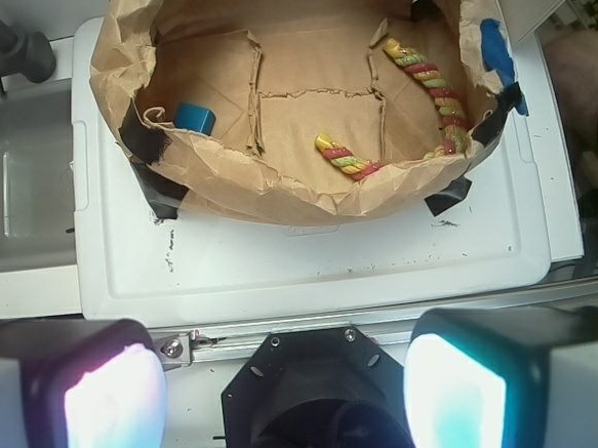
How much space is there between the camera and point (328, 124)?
0.308 metres

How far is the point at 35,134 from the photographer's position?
1.319 ft

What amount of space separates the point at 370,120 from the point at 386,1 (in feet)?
0.392

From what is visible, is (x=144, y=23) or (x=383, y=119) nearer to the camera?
(x=144, y=23)

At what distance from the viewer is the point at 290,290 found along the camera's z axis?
29.4 cm

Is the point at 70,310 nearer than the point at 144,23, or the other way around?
the point at 144,23

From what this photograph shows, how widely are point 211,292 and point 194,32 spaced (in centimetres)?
25.3

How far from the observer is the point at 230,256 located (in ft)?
0.979

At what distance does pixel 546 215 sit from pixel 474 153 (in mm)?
159

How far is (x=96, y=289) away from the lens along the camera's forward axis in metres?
0.292

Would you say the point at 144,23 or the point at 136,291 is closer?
the point at 144,23

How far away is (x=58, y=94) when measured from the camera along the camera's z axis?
35.3 cm

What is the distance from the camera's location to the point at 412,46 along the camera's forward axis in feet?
1.039

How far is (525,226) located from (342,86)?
207mm

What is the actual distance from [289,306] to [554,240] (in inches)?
9.53

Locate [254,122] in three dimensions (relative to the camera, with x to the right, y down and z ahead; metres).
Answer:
(-0.040, -0.093, 0.305)

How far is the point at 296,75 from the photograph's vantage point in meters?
0.316

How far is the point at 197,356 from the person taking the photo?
11.62 inches

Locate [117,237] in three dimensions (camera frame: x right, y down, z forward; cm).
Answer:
(-16.8, 1.3, 29.9)

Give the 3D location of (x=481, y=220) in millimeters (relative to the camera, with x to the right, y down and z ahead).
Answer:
(160, -3, 302)

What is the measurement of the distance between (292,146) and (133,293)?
0.196 meters
